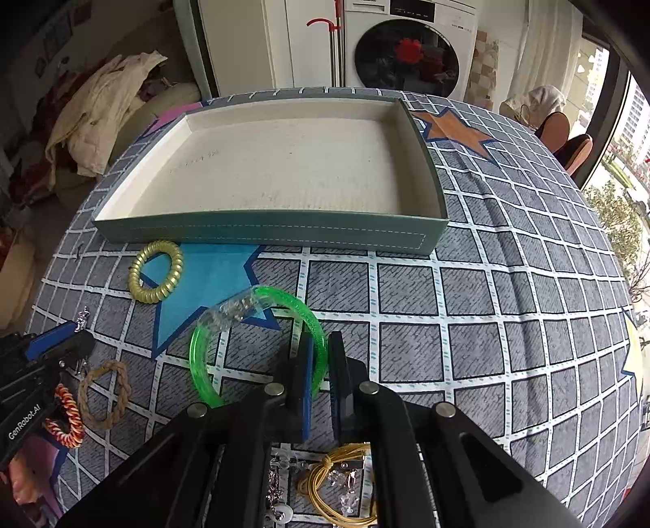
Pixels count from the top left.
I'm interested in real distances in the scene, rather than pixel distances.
dist point (482, 371) to point (119, 262)? Round it.
The vector from point (482, 371) to point (119, 262) has a length of 11 inches.

Does the gap between the lens and point (507, 427) exceed 7 inches?
No

i need the depth for point (119, 262)
Round it.
From the viewpoint of this photo, point (119, 262) is 7 inches away.

Distance, point (280, 344) to point (424, 193)? Round it.
The direct distance between point (280, 344) and point (424, 193) works out to 6 inches.

Is it more than 1.8 inches from the camera to point (482, 371)?
Yes

closest to cam between point (424, 193) and point (280, 344)?
In this photo, of point (424, 193) and point (280, 344), the one closer to the camera is point (280, 344).

what is distance of point (329, 403) to the camera
Round it.
The distance between the lens and point (329, 403) is 5 inches.

Where along the depth axis is point (401, 451), counting from the camera? Round it.
From the lens, point (401, 451) is about 2 inches away.

